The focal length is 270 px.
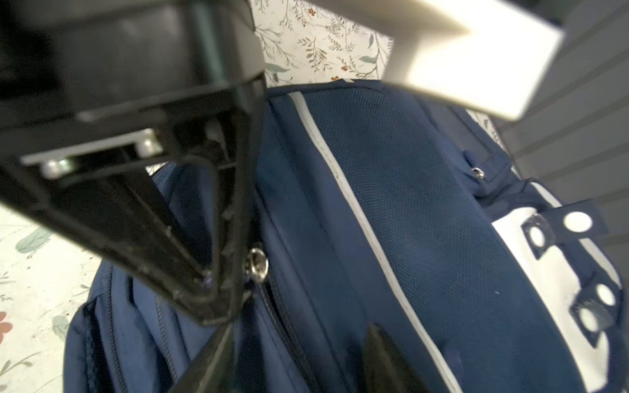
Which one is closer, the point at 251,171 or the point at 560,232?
the point at 251,171

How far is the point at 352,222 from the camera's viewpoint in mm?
135

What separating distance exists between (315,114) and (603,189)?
0.525 meters

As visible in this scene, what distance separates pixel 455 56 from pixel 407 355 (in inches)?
4.51

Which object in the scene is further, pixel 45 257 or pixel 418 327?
pixel 45 257

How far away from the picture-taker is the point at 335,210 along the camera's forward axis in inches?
5.23

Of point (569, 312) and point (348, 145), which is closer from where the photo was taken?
point (348, 145)

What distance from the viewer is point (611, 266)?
23.6cm

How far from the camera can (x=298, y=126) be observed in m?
0.141

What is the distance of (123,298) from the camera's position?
0.423 feet

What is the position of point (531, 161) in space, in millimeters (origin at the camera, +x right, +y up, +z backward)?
(397, 62, -512)

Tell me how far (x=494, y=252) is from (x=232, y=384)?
161 millimetres

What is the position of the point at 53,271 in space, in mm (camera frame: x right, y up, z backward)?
(-185, -49, -183)

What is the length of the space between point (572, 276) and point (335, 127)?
21.4 cm

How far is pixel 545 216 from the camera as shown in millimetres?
211

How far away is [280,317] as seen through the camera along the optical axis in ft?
0.344

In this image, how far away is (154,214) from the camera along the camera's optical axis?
91 millimetres
